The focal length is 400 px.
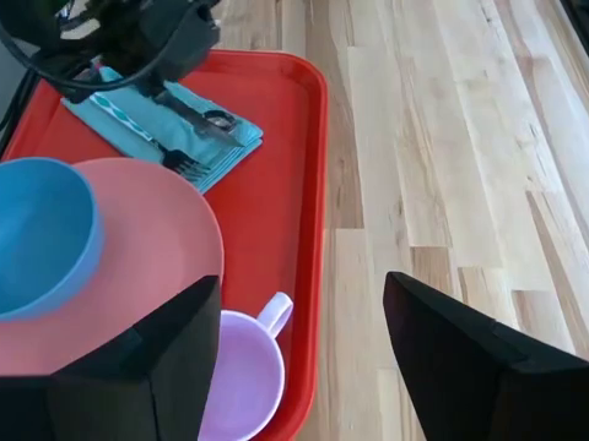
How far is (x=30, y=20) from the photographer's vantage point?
0.747 feet

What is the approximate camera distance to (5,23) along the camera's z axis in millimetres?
236

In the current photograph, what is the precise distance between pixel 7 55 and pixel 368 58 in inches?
76.09

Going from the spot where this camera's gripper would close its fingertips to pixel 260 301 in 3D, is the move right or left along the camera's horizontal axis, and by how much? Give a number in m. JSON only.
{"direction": "left", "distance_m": 0.034}

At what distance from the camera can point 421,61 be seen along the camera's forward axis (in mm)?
536

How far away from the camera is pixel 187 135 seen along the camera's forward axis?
45.0cm

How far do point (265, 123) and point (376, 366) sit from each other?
29.3cm

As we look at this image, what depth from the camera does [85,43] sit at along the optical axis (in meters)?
0.298

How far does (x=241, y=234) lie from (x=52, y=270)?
182mm

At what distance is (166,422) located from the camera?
6.2cm

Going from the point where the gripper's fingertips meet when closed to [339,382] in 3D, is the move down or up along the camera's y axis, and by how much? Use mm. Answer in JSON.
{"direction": "down", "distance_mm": 123}

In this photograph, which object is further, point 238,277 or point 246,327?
point 238,277

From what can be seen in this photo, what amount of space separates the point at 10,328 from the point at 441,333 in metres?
0.405

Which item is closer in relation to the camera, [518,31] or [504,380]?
[504,380]

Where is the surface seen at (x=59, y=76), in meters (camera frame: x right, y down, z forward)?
(-0.182, -0.112, 0.293)

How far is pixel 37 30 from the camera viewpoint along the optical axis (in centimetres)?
23.4

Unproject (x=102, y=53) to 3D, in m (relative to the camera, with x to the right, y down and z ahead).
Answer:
(-0.155, -0.136, 0.310)

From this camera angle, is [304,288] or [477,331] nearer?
[477,331]

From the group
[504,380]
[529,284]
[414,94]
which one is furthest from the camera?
[414,94]

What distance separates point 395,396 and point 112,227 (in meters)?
0.313

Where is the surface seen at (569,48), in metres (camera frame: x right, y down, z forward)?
(0.367, -0.231, 0.557)

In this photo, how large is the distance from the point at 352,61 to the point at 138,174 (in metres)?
0.315

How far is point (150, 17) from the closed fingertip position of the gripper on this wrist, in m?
0.278

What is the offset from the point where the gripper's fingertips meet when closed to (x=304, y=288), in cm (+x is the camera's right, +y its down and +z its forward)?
(0.7, 4.5, 26.5)

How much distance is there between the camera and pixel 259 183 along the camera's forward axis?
43.7 centimetres

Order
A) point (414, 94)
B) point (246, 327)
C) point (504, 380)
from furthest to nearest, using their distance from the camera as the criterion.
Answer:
point (414, 94), point (246, 327), point (504, 380)

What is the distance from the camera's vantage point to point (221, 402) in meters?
0.264
